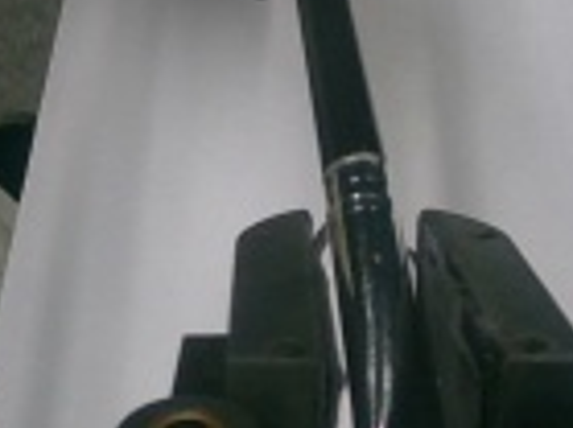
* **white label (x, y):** Not in view
